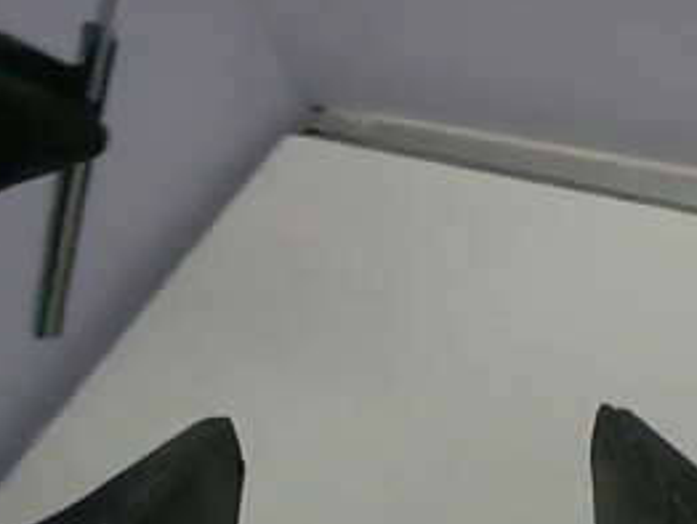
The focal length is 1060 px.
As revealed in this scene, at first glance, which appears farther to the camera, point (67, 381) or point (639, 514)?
point (67, 381)

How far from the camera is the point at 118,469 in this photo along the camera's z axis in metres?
0.763

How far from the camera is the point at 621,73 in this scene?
704 millimetres

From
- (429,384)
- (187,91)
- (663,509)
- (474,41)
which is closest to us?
(663,509)

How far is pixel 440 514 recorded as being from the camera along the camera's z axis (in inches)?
24.49

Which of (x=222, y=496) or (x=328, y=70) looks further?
(x=328, y=70)

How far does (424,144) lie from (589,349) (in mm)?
284

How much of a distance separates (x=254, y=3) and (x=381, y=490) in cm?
45.9

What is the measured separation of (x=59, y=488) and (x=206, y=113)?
0.334 metres

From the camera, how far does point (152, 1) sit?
85.2 cm

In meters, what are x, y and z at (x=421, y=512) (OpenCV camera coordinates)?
(0.044, 0.151, 0.629)

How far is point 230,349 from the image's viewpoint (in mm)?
796

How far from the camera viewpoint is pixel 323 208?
0.858 meters

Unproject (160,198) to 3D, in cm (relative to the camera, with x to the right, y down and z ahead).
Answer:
(-15.5, -5.3, 90.1)

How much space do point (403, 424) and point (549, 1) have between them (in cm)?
29.5

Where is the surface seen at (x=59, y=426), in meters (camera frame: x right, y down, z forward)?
(-0.218, 0.126, 0.818)

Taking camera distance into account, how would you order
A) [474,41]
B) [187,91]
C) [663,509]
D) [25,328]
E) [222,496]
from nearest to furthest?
[663,509] → [222,496] → [474,41] → [25,328] → [187,91]

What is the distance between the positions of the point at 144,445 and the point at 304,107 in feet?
1.223

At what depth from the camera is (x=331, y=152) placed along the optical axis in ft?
2.962

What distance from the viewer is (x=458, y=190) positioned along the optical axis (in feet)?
2.639

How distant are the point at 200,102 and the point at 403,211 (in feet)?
0.701

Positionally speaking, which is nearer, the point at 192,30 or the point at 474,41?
the point at 474,41

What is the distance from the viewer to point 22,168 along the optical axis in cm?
30.9
